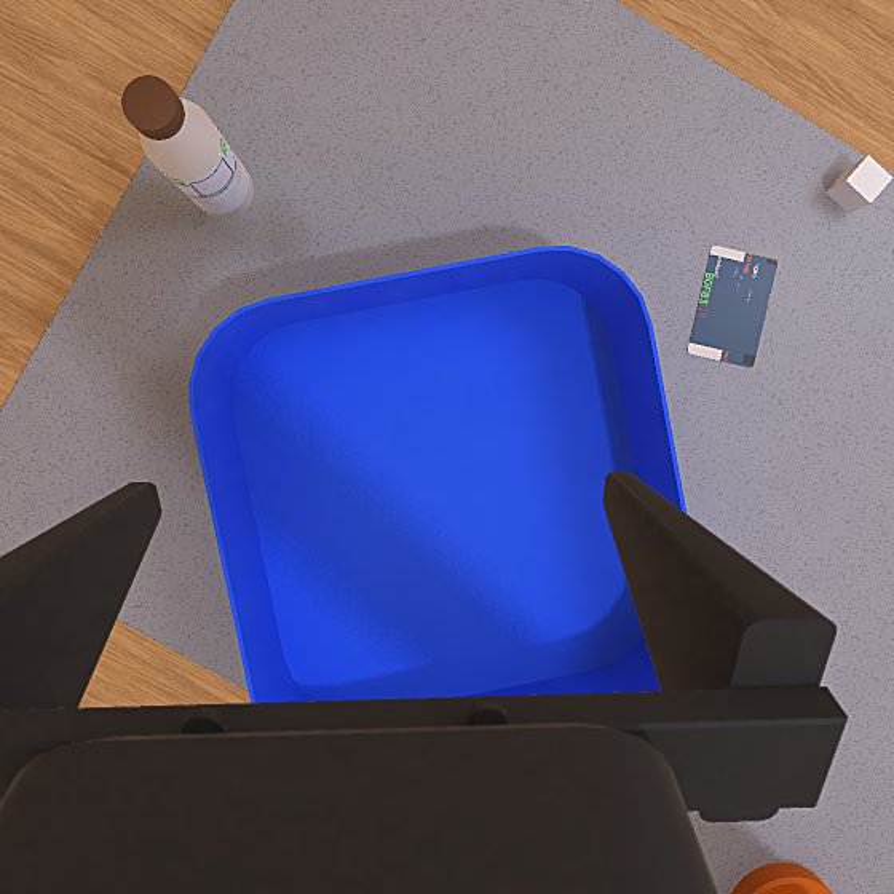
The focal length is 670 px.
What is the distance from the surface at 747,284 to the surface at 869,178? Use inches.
4.4
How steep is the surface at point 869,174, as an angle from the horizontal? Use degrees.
0
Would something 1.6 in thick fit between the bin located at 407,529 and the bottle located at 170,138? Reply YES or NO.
YES
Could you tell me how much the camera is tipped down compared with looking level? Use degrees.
87
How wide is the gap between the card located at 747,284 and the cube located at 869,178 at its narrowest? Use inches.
2.6
